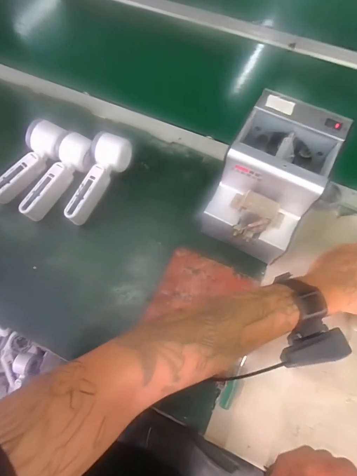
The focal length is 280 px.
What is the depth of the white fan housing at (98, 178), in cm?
46.6
